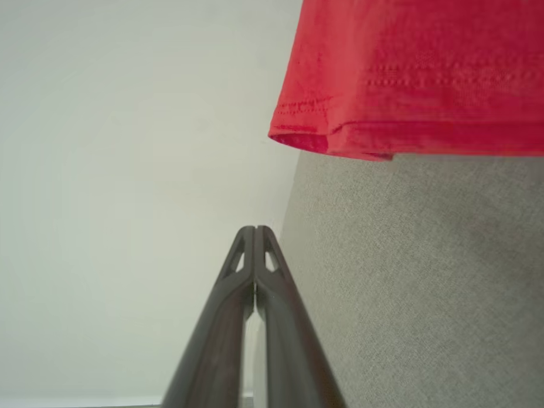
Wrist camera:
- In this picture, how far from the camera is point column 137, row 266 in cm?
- 62.5 cm
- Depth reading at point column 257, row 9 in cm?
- 46.1 cm
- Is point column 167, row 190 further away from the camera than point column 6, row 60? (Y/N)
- Y
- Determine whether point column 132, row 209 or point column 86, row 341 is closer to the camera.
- point column 132, row 209
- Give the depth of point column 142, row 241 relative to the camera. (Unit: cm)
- 61.1 cm
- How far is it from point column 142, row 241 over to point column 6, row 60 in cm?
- 38.6 cm
